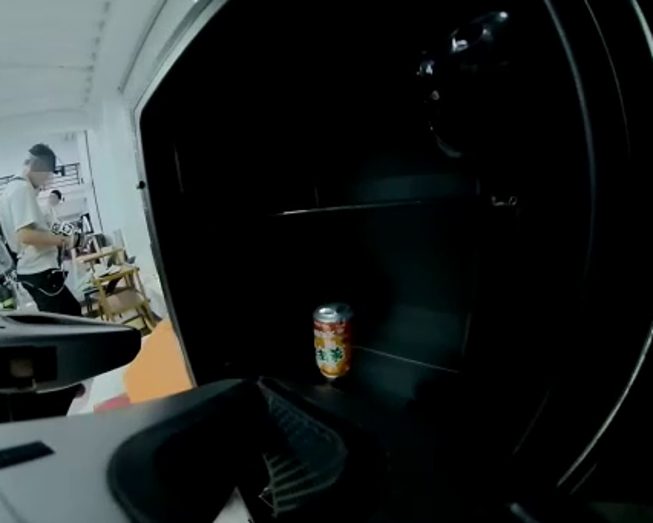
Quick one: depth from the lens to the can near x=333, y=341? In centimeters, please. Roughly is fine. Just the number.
35
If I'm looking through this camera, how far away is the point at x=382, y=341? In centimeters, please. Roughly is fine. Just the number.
43
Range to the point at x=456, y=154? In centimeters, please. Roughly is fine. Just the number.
31
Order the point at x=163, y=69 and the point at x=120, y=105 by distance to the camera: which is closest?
point at x=163, y=69
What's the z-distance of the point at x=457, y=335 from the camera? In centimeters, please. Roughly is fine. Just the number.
36
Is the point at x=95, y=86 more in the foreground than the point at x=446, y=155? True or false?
false
